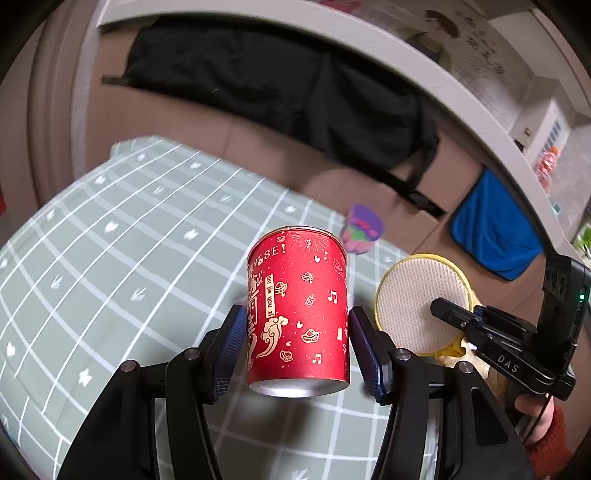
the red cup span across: 0.049 m
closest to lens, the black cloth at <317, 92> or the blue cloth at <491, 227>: the black cloth
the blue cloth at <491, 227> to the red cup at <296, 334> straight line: 0.502 m
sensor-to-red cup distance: 0.091 m
